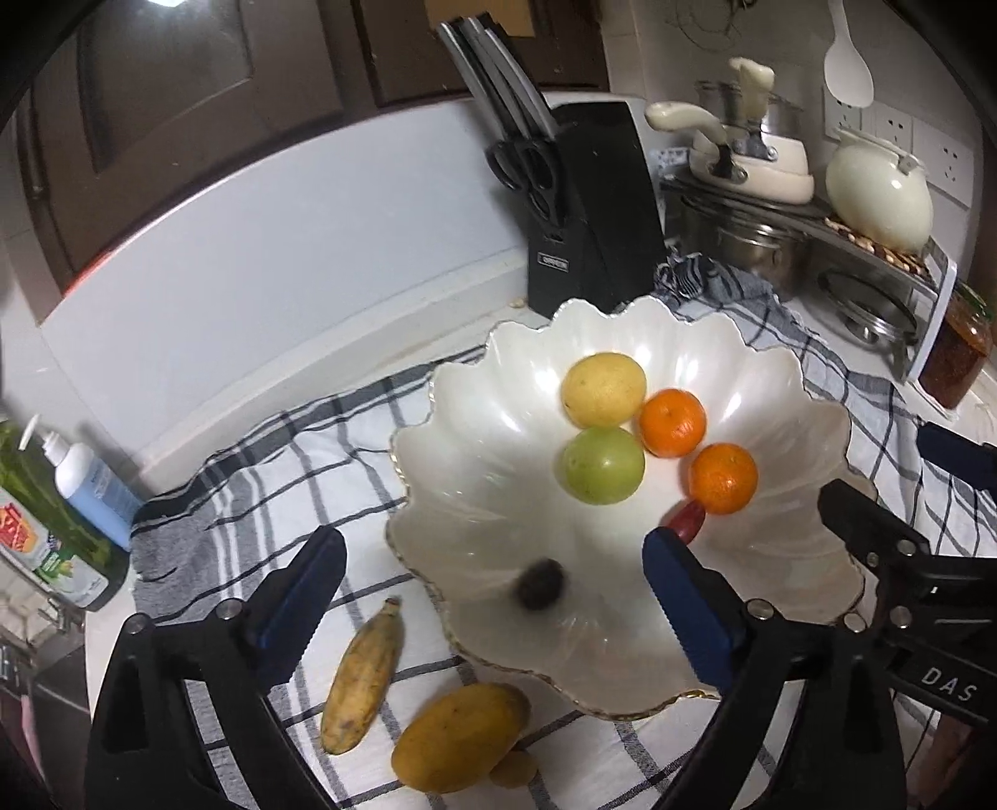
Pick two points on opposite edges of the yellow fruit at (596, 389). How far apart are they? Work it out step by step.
Real size ≈ 6.1 cm
Endpoints: (559, 393), (646, 386)
Apparent size = √((646 − 559)² + (393 − 386)²) = 87 px
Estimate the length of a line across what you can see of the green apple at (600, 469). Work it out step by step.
Real size ≈ 4.6 cm
Endpoints: (600, 427), (600, 505)
Apparent size = 505 − 427 = 78 px
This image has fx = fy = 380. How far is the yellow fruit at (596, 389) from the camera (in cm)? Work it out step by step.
Distance = focal length × real size ÷ apparent size = 380 × 6.1 ÷ 87 = 26.6 cm
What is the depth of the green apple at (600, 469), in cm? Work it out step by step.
Distance = focal length × real size ÷ apparent size = 380 × 4.6 ÷ 78 = 22.4 cm
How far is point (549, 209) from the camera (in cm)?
31.9
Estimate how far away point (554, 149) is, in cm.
24.9
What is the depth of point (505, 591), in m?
0.19
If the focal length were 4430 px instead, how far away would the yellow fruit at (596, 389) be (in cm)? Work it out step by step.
Distance = focal length × real size ÷ apparent size = 4430 × 6.1 ÷ 87 = 310.6 cm
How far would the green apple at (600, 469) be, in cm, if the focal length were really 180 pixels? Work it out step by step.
Distance = focal length × real size ÷ apparent size = 180 × 4.6 ÷ 78 = 10.6 cm
